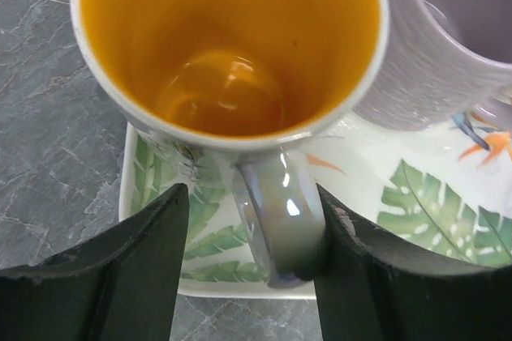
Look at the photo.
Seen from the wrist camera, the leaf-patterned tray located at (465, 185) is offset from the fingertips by 14.2 cm to the right.
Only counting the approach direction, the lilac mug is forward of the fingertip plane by 10.8 cm.
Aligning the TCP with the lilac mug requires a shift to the right.
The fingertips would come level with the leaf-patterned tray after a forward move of 4.3 cm.
